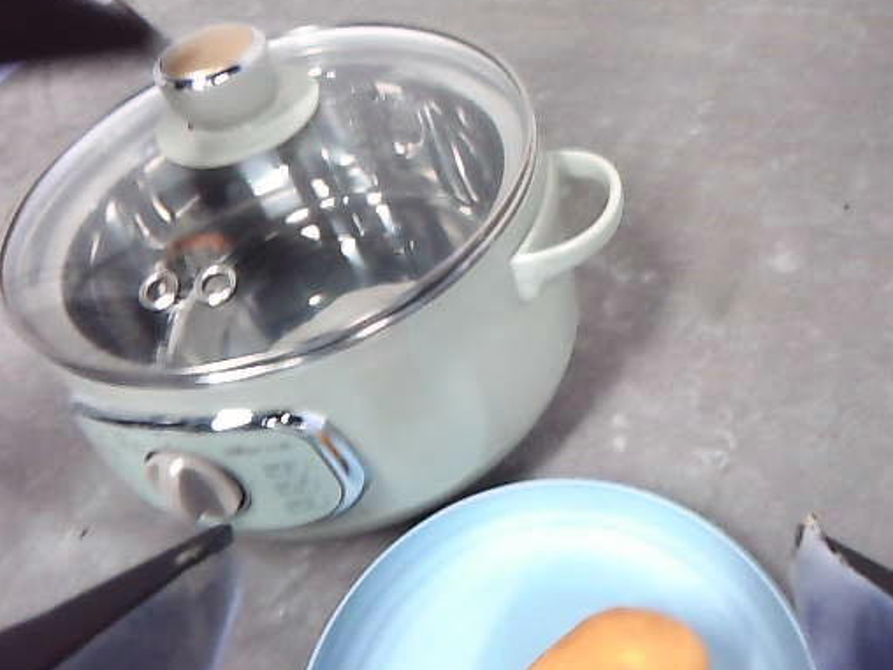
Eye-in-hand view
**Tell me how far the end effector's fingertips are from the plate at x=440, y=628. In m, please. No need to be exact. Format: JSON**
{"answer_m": 0.23}

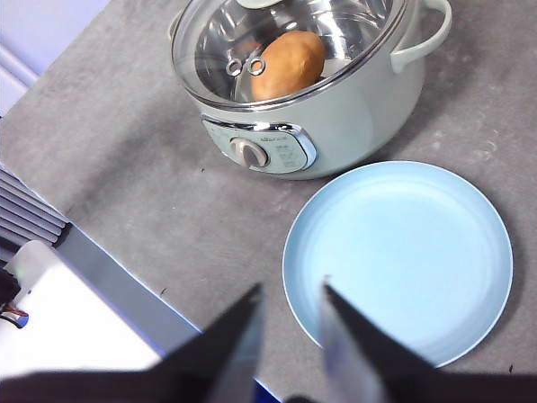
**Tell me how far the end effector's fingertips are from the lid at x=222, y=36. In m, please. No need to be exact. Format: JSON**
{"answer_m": 0.40}

